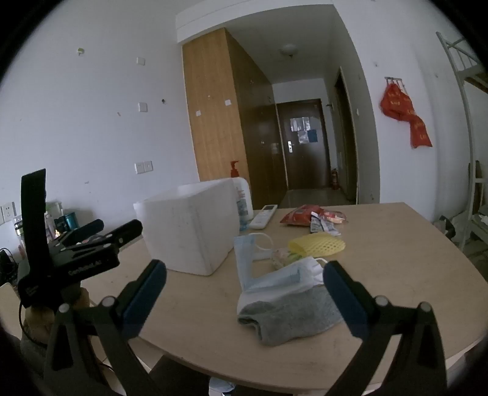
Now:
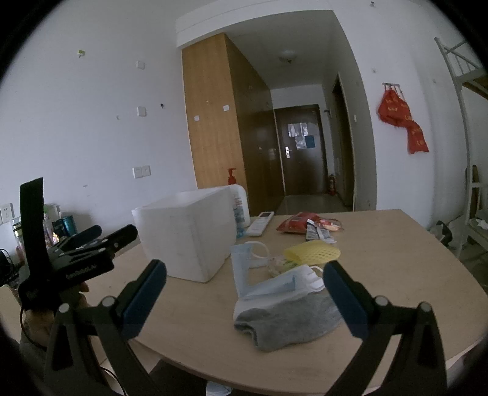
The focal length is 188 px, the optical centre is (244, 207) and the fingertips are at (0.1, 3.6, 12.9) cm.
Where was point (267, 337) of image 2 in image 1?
[271, 331]
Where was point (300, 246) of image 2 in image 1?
[304, 238]
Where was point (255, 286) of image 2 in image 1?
[259, 279]
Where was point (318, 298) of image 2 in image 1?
[323, 290]
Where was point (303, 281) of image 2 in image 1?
[307, 273]
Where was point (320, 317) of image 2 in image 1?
[326, 310]
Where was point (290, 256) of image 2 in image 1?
[294, 248]
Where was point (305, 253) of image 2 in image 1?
[310, 245]
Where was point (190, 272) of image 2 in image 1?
[192, 265]
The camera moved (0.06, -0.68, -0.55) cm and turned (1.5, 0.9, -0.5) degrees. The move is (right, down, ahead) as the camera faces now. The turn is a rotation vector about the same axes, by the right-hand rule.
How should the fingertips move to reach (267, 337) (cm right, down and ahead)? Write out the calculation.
Same point in image 1: (271, 331)
Lens distortion: too large to triangulate
Estimated depth ≈ 18.4 cm
Right of the camera ≈ 2.7 cm
Down from the camera ≈ 15.6 cm
Offset = (right, down, depth) - fingertips = (2.7, 15.6, 18.4) - (0.1, 3.6, 12.9) = (2.6, 12.0, 5.5) cm
Would the fingertips close on that exact spot? no
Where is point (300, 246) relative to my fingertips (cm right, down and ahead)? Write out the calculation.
Same point in image 1: (304, 238)
Lens distortion: small
Without the rotation = (304, 238) rotated by (-1.5, -0.9, 0.5) degrees = (301, 243)
Disparity in y = 243 - 246 = -3 px, too small to triangulate
Estimated depth ≈ 34.2 cm
Right of the camera ≈ 10.7 cm
Down from the camera ≈ 7.5 cm
Offset = (right, down, depth) - fingertips = (10.7, 7.5, 34.2) - (0.1, 3.6, 12.9) = (10.6, 3.9, 21.3) cm
Would the fingertips close on that exact spot? no
